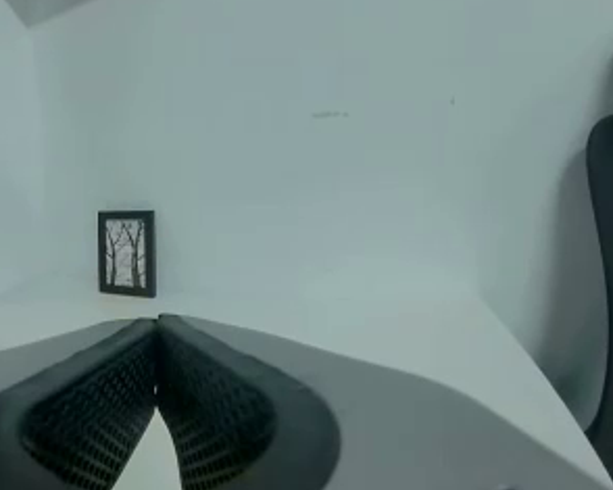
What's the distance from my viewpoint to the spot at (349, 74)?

About 42.1 cm from the camera.

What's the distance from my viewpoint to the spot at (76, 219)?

About 50.2 cm from the camera.

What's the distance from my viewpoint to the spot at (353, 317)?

About 49.3 cm from the camera.

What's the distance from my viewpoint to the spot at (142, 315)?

About 44.9 cm from the camera.

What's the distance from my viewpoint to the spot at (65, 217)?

About 50.1 cm from the camera.

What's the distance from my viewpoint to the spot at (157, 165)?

About 46.5 cm from the camera.

